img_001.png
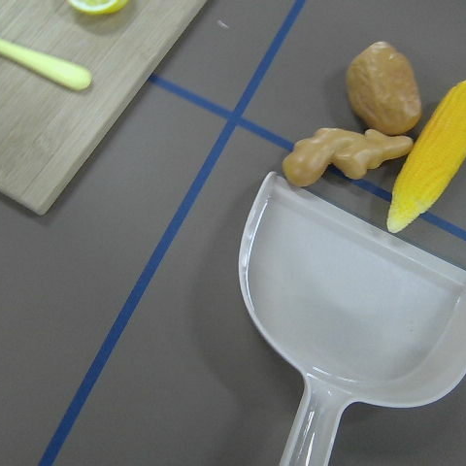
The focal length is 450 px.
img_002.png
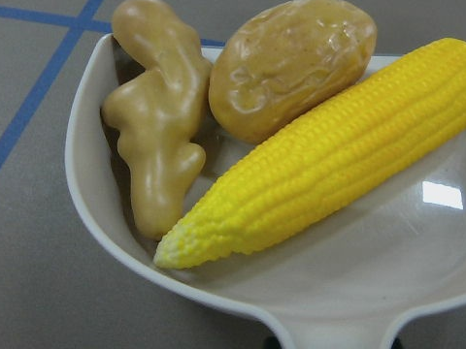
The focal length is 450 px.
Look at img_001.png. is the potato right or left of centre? right
